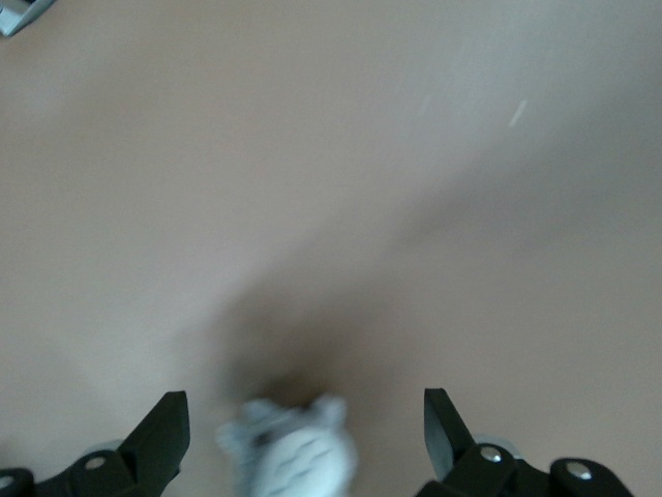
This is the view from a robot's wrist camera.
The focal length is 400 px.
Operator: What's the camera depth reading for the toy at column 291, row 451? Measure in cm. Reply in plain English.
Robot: Somewhere near 26.6 centimeters.
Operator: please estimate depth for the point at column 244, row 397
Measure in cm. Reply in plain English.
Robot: About 34.7 centimeters from the camera.
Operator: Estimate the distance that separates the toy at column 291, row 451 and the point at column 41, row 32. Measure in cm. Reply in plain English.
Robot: Roughly 38.2 centimeters.
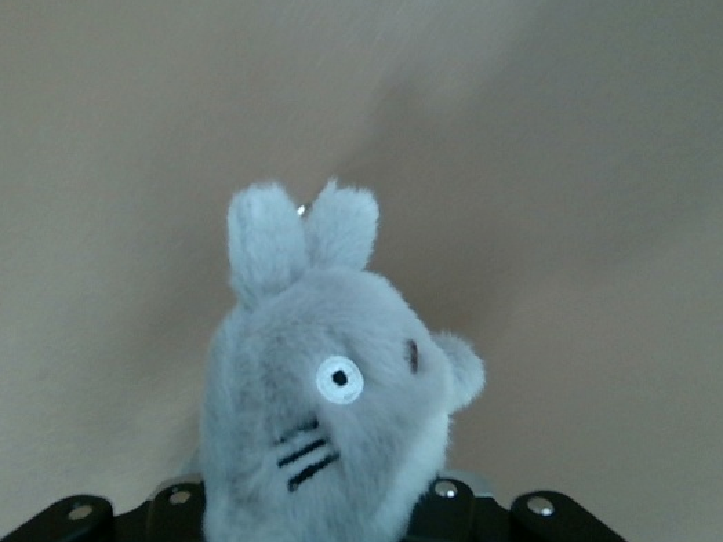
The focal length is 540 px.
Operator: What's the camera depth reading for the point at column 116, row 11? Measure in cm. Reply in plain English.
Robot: Somewhere near 19.0 centimeters.
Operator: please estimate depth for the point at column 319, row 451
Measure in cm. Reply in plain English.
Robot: About 10.4 centimeters from the camera.
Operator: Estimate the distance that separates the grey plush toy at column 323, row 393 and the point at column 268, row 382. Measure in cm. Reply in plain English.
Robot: Roughly 1.1 centimeters.
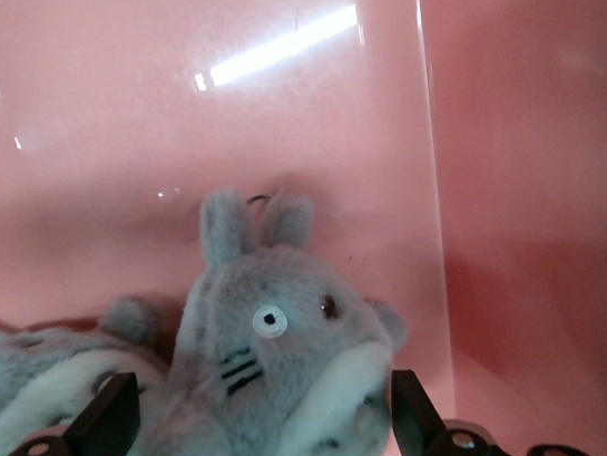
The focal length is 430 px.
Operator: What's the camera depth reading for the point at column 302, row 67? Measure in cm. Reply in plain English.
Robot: Somewhere near 16.5 centimeters.
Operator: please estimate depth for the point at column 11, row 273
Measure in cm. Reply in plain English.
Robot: About 17.6 centimeters from the camera.
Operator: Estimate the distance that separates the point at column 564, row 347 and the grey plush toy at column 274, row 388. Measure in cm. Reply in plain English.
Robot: Roughly 8.3 centimeters.
